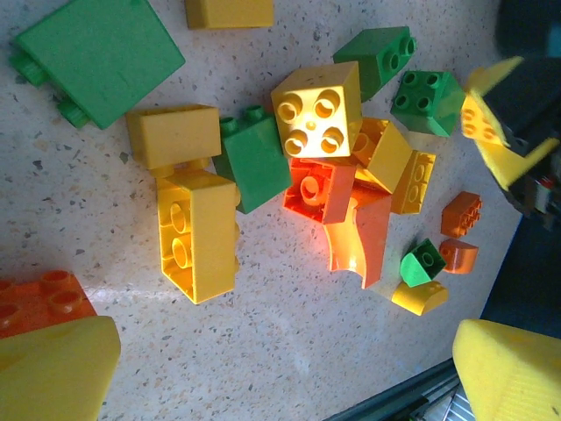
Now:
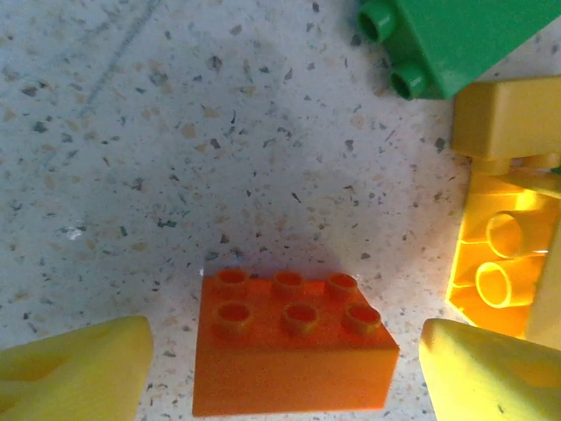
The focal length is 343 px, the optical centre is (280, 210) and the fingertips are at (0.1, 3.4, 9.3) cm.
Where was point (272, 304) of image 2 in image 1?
out of view
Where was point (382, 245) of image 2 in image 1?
[93, 240]
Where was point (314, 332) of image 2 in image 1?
[15, 324]
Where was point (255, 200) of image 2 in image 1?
out of view
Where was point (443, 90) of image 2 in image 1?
[98, 122]
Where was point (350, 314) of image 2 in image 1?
[52, 301]
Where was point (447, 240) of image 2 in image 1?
[150, 227]
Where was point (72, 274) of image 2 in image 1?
out of view
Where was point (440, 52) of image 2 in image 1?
[89, 95]
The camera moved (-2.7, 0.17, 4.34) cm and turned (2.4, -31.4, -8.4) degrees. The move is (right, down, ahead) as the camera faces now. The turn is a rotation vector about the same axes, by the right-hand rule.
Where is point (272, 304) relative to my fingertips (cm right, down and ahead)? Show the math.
Same point in image 1: out of view, so can't triangulate
Estimated depth ≈ 9.0 cm
Right of the camera = (x - centre x) * depth / focal length = (272 - 280) * 9.0 / 343 = -0.2 cm
Down from the camera = (y - centre y) * depth / focal length = (304 - 210) * 9.0 / 343 = 2.5 cm
From the fingertips = (right, down, depth) - fingertips = (-0.2, 2.5, 9.0) - (0.1, 3.4, 9.3) = (-0.3, -0.9, -0.3) cm
Between the fingers? yes
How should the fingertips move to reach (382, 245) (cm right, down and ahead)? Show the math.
Same point in image 1: (93, 240)
Lens distortion: small
With the camera's turn undone = (93, 240) rotated by (-2.4, 31.4, 8.4) degrees = (293, 239)
Shift in x = 293 - 382 = -89 px
Pixels from centre = 293 - 280 = 13 px
Depth = (focal length * move right - pixels from centre * move ahead) / shift = (343 * (-2.7) - 13 * 4.34) / (-89) = (-926.1 - 56.42) / (-89) = -982.52 / (-89) = 11.0 cm
Right of the camera = (x - centre x) * depth / focal length = (382 - 280) * 11.0 / 343 = 3.3 cm
Down from the camera = (y - centre y) * depth / focal length = (245 - 210) * 11.0 / 343 = 1.1 cm
From the fingertips = (right, down, depth) - fingertips = (3.3, 1.1, 11.0) - (0.1, 3.4, 9.3) = (3.2, -2.3, 1.7) cm
Between the fingers? no
